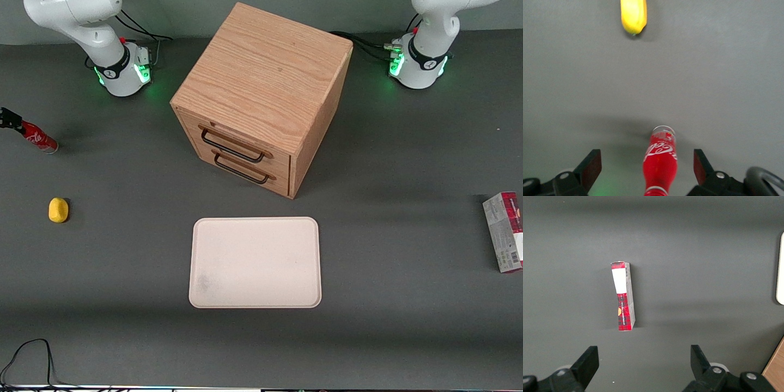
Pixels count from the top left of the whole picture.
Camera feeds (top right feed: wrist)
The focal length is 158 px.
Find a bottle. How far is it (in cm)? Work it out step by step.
Location: (660, 161)
Edge pixels: (643, 160), (677, 160)
Span in pixels = 677 - 643 = 34 px
True span ≈ 4.4 cm
Depth = focal length · true span / span in pixels = 158 · 4.4 / 34 = 20.4 cm
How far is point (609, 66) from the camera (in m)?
0.31
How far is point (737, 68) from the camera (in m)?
0.30
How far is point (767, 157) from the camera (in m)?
0.33
